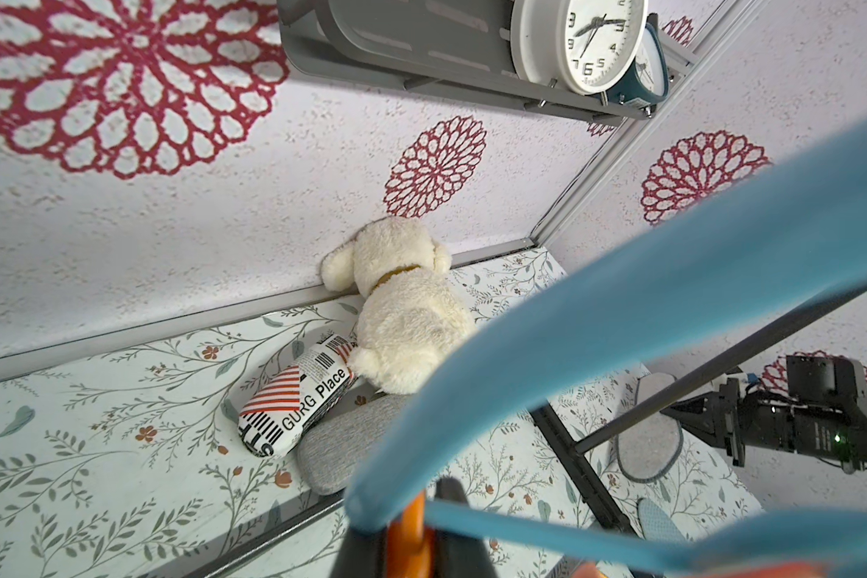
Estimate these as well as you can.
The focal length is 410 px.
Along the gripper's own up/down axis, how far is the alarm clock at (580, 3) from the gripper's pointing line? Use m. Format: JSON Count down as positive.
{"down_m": -0.120}
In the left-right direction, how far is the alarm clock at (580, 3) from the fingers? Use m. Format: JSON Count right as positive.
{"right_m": 0.130}
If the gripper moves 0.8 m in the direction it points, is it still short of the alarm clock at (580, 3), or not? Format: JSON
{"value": false}
